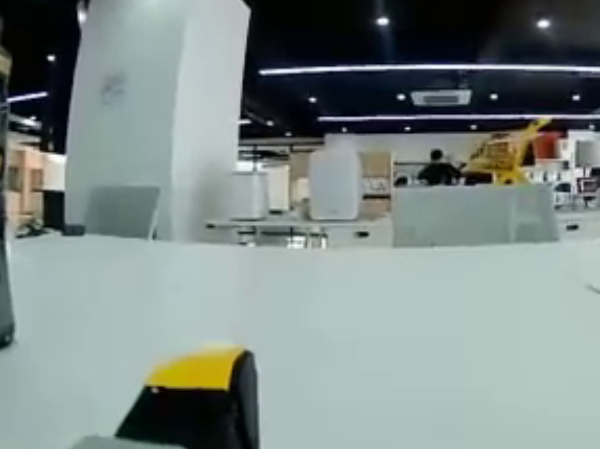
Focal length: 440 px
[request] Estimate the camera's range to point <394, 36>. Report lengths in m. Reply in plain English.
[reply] The camera sees point <394, 36> at a depth of 4.597m.
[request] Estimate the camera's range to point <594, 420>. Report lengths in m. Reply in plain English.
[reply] The camera sees point <594, 420> at a depth of 0.186m.
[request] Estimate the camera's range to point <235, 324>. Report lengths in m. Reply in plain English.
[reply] The camera sees point <235, 324> at a depth of 0.466m.
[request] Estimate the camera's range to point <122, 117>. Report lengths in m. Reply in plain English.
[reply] The camera sees point <122, 117> at a depth of 2.812m.
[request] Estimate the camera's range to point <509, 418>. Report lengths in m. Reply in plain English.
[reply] The camera sees point <509, 418> at a depth of 0.218m.
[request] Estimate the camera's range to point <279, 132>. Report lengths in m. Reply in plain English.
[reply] The camera sees point <279, 132> at a depth of 6.194m.
